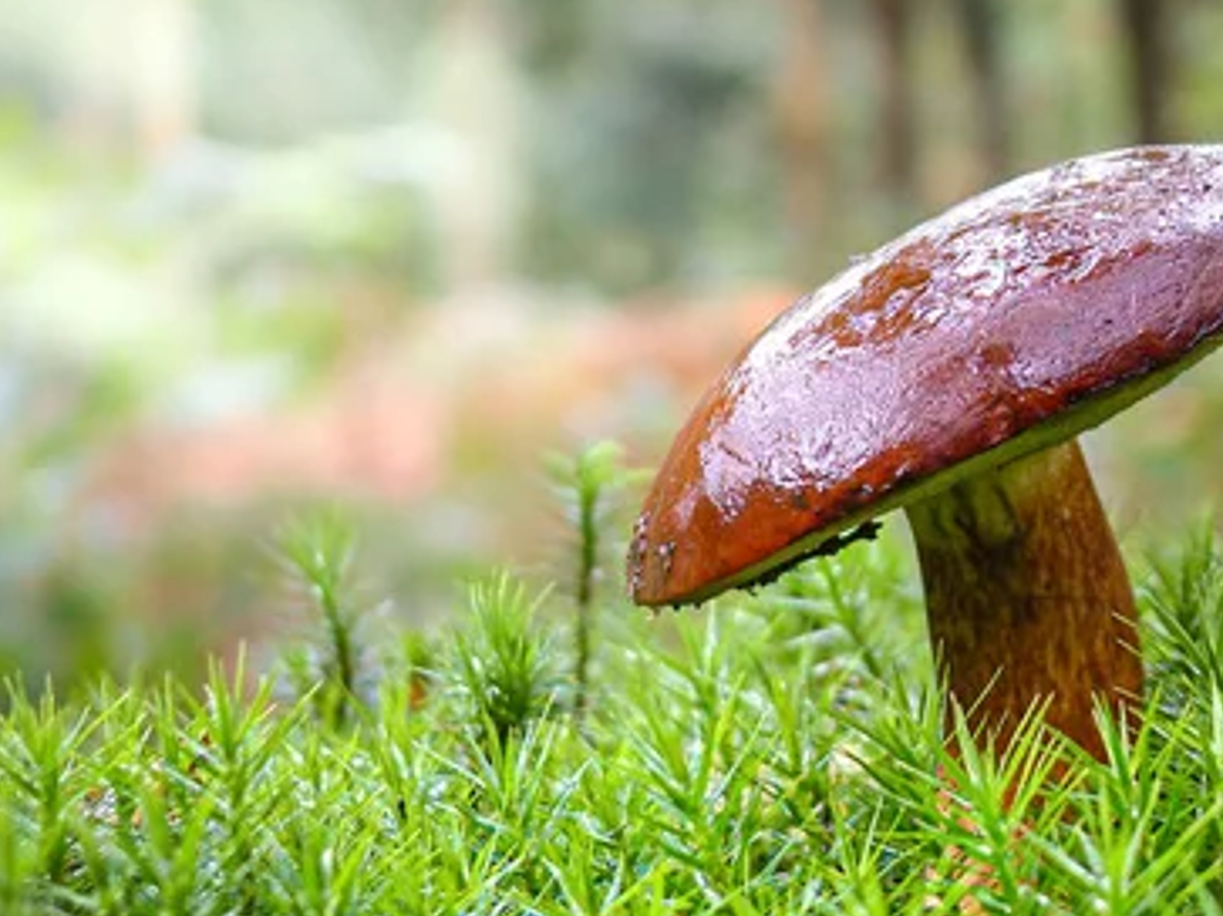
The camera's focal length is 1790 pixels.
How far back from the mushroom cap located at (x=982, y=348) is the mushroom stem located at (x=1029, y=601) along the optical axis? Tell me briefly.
Looks like 3.5 centimetres.
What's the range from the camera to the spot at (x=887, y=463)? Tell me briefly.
It's about 16.3 centimetres away.
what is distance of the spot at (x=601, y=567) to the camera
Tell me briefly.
24.2 centimetres, roughly.
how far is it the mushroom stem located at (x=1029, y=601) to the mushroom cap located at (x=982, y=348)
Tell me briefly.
Roughly 4.3 centimetres in a straight line.
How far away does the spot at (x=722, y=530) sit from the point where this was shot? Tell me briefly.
Approximately 17.1 centimetres.
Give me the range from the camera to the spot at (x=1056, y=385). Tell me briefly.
I'd say 16.2 centimetres.
